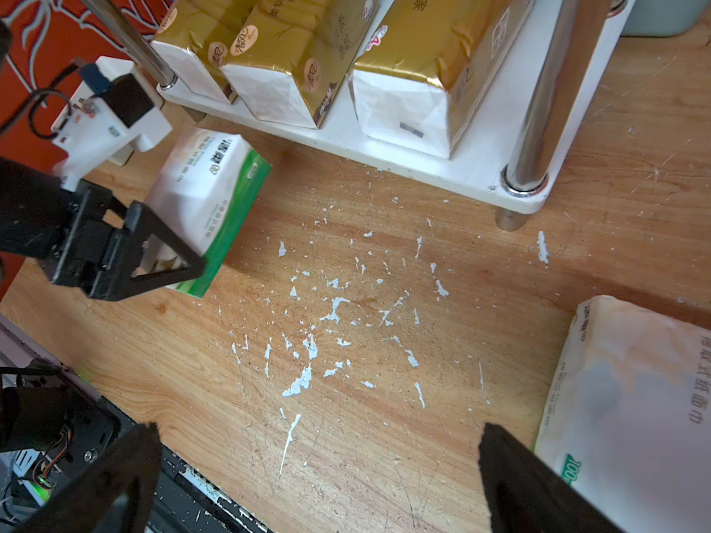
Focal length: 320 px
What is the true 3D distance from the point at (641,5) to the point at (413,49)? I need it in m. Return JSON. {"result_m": 0.240}
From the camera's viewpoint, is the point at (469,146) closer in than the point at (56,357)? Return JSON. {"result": true}
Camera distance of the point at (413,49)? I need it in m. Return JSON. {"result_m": 0.219}
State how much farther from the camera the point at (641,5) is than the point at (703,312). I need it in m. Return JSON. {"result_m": 0.047}
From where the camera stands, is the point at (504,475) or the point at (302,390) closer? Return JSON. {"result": "point at (504,475)"}
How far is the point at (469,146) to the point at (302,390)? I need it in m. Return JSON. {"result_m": 0.252}
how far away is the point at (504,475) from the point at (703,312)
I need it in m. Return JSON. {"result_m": 0.269}
